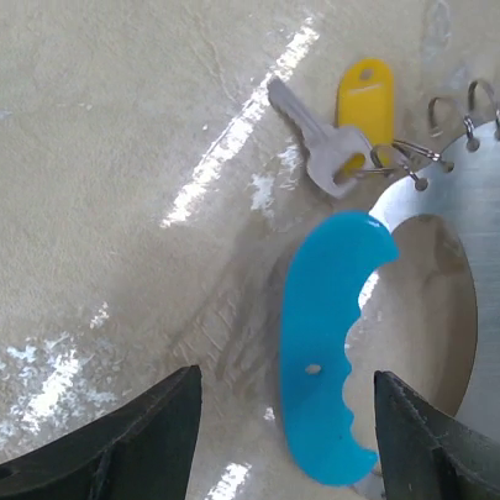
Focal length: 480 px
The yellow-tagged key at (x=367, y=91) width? ~0.023 m
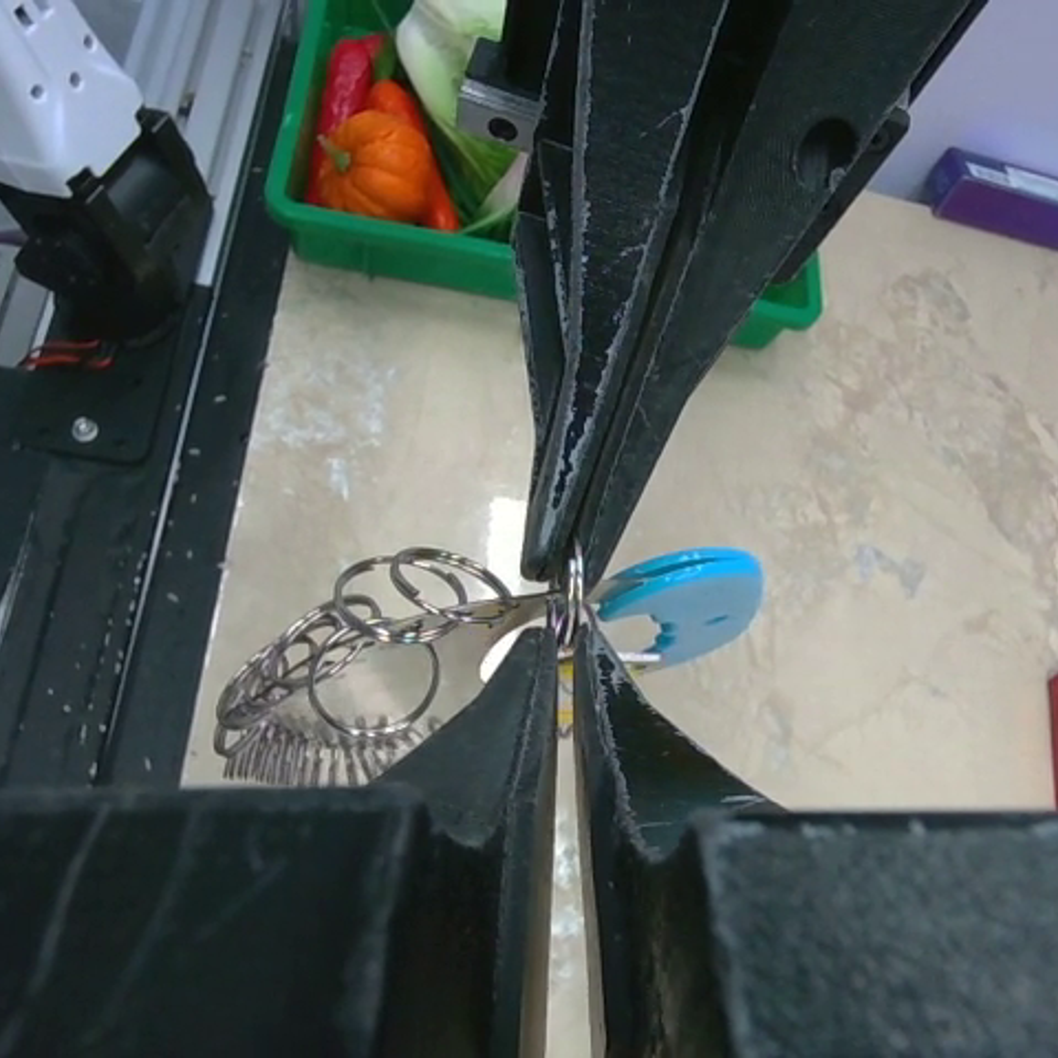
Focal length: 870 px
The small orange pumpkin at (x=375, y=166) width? ~0.067 m
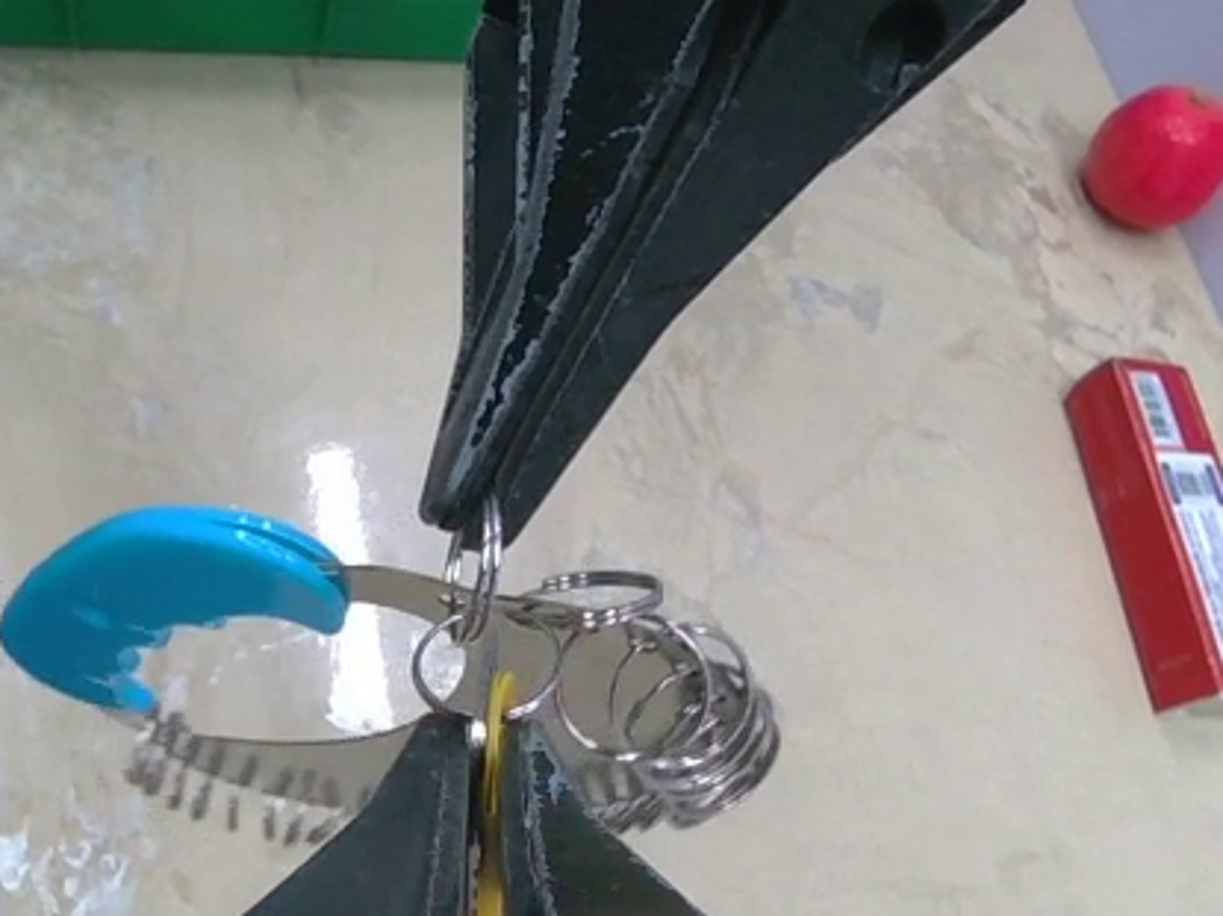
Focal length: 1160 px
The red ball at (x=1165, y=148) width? ~0.076 m
